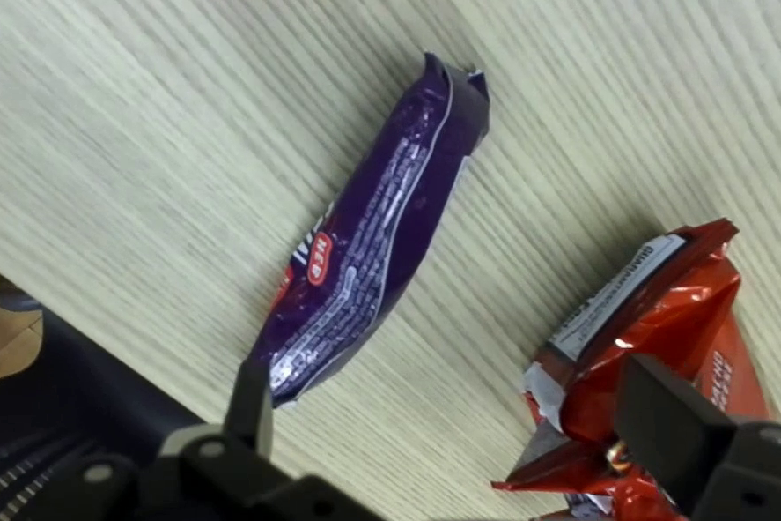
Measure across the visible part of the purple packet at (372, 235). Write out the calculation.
Actual size ≈ 3.4 cm
Edge pixels: (330, 207), (418, 266)
Size in pixels = √((418 - 330)² + (266 - 207)²) = 106 px
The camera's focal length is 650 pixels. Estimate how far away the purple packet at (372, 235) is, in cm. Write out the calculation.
Depth = focal length × actual size / size in pixels = 650 × 3.4 / 106 = 20.8 cm
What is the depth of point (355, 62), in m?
0.200
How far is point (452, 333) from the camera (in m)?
0.254
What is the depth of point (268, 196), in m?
0.223
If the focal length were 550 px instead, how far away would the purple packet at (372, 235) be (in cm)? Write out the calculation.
Depth = focal length × actual size / size in pixels = 550 × 3.4 / 106 = 17.6 cm
